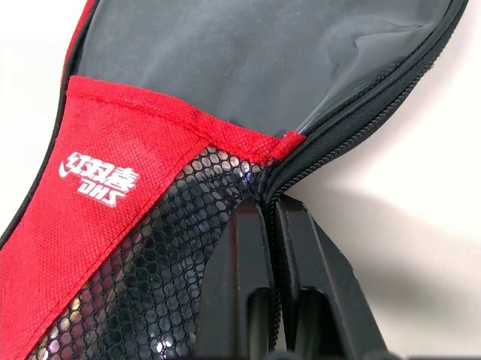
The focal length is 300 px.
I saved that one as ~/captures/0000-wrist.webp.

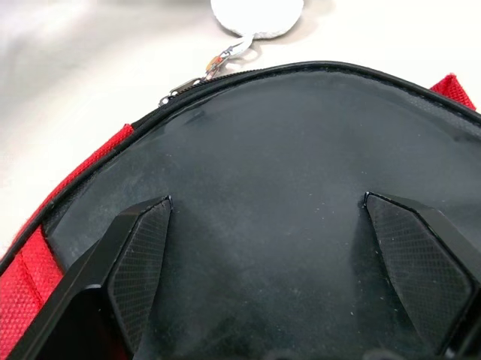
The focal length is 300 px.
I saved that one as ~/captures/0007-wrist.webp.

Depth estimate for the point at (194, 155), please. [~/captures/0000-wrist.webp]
around 10.3 centimeters
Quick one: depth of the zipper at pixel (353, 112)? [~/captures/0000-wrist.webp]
around 8.5 centimeters
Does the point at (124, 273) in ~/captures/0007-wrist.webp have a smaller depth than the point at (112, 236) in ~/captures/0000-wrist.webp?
yes
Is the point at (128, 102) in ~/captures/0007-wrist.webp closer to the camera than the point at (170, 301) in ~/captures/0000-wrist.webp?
no
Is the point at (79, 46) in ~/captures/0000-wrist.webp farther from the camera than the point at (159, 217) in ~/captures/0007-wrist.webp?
yes
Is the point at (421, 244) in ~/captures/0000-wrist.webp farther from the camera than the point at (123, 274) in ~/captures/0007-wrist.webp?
yes
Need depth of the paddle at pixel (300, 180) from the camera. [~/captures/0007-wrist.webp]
around 10.8 centimeters
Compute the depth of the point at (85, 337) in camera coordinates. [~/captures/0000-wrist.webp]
around 9.7 centimeters
